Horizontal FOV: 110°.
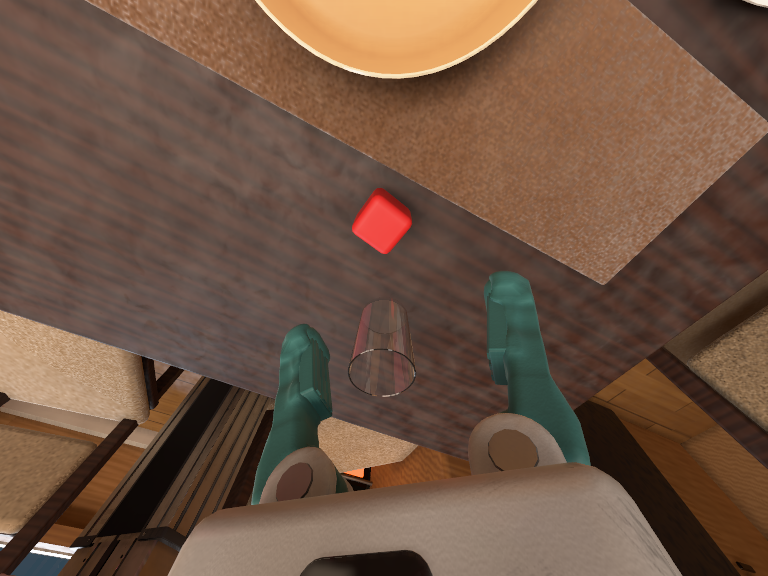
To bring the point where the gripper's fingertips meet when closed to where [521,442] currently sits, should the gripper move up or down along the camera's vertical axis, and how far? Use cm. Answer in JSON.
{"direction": "down", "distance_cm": 1.8}

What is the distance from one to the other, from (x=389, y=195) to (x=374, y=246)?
2.27 inches

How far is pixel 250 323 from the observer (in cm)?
41.2

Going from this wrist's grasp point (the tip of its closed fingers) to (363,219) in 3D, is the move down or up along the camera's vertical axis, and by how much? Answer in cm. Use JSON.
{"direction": "up", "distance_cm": 8.3}

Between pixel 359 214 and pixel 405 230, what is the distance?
0.05 m

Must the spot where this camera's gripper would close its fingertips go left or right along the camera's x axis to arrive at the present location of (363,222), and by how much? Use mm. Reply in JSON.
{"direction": "left", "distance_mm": 28}

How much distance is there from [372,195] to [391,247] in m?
0.06

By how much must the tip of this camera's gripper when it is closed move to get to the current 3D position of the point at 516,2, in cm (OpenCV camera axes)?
(8.6, -21.5, 7.0)

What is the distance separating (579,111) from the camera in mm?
259

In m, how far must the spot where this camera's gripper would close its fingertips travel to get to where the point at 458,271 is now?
0.26

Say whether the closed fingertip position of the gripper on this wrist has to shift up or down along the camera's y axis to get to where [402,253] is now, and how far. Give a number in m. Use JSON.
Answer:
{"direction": "up", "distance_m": 0.057}

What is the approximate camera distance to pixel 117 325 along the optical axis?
421 millimetres

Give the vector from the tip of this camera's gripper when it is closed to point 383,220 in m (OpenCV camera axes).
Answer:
(-0.008, -0.082, 0.153)

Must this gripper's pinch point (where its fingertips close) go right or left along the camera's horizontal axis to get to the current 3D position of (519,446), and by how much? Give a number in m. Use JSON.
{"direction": "right", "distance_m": 0.020}

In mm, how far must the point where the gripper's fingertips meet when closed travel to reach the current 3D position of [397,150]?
222

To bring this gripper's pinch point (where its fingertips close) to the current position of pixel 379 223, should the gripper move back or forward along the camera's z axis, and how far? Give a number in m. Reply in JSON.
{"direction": "forward", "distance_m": 0.155}

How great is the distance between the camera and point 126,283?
38.2cm

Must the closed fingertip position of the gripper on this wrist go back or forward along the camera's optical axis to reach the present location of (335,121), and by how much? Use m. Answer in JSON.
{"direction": "forward", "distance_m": 0.147}

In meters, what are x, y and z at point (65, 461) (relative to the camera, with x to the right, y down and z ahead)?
(-0.990, 0.539, 0.846)

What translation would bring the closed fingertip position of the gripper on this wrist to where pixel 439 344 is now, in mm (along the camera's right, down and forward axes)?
(79, 74, 300)
